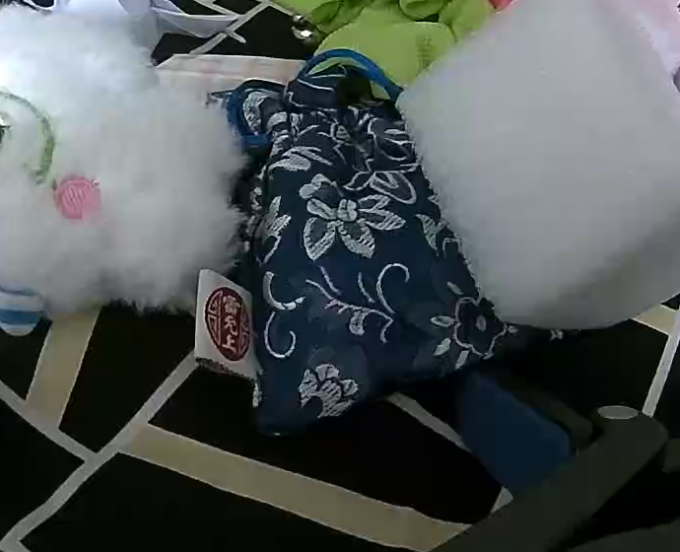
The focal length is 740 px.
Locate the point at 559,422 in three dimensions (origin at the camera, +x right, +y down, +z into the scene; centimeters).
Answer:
(3.4, 2.3, 10.9)

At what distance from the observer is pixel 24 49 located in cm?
15.8

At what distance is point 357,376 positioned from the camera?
5.69 inches

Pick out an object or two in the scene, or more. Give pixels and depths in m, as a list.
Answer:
- navy floral pouch [346, 253]: 0.148 m
- grey foam block [563, 155]: 0.124 m
- white plush [70, 165]: 0.142 m

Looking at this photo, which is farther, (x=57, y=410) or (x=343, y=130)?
(x=343, y=130)

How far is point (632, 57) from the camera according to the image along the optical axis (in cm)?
12.0

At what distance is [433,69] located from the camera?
142 mm

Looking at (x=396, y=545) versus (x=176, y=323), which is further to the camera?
(x=176, y=323)

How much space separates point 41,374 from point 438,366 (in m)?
0.08

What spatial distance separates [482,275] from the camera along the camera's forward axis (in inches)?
5.33

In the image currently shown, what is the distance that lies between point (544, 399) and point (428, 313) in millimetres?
35

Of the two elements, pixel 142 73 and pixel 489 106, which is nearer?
pixel 489 106

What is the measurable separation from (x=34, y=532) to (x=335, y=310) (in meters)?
0.07

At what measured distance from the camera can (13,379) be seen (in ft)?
0.48

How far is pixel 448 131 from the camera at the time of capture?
0.14m

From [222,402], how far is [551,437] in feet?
0.23

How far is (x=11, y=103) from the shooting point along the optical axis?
14.6cm

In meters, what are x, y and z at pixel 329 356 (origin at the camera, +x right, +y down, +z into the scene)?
(-0.002, 0.016, 0.144)
